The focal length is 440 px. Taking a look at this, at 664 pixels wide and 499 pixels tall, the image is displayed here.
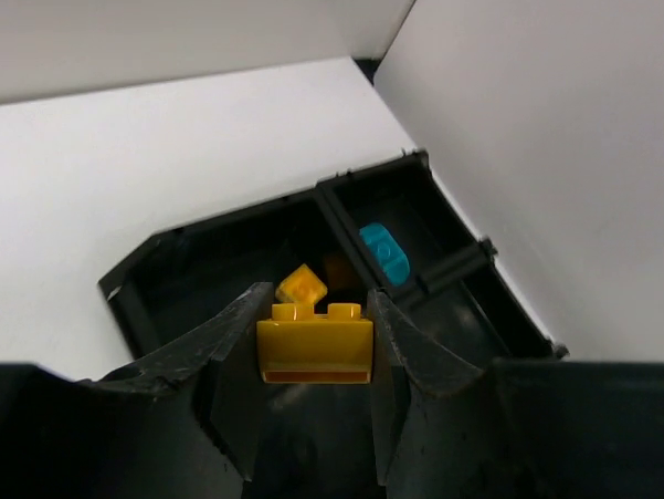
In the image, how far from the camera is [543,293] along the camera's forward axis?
21.40 inches

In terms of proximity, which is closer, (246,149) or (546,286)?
(246,149)

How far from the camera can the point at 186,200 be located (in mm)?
406

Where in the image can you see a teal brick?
(383,252)

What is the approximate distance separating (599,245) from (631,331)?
10.5 cm

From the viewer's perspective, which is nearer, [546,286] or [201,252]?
[201,252]

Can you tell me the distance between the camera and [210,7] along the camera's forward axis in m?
0.413

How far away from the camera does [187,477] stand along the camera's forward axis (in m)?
0.068

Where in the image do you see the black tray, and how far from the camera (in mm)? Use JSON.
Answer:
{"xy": [137, 271], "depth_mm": 312}

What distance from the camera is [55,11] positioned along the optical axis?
339mm

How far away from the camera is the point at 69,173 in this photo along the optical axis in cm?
37.5

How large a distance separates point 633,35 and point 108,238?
1.619 feet

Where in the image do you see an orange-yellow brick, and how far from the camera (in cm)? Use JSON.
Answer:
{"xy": [314, 352], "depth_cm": 11.9}

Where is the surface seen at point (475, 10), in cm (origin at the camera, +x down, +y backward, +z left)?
(-27.4, -49.2, -16.5)

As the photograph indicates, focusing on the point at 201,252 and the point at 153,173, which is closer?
the point at 201,252

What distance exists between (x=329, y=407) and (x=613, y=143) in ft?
1.234

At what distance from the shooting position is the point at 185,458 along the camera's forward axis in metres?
0.063

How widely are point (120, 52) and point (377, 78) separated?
14.52 inches

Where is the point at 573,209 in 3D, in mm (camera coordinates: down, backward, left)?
(-45, -483, -273)

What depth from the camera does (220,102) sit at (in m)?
0.478
